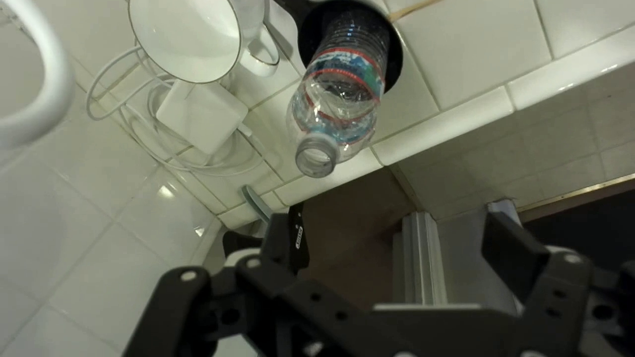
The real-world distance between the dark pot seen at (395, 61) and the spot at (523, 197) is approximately 153.7 cm.
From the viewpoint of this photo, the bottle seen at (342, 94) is 25.8 cm away.
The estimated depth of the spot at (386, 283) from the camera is 196.4 cm.
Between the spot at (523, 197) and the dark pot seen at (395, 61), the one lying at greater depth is the spot at (523, 197).
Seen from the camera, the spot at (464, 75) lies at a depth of 36.4 cm.
